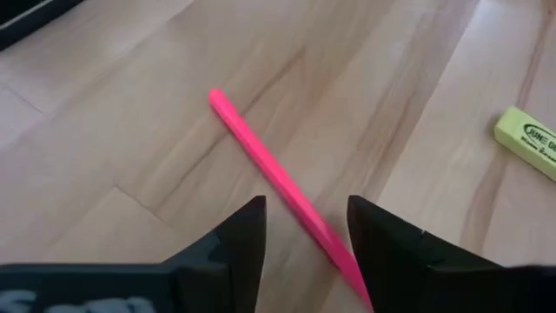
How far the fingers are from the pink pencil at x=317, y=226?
I estimate 1.2 cm.
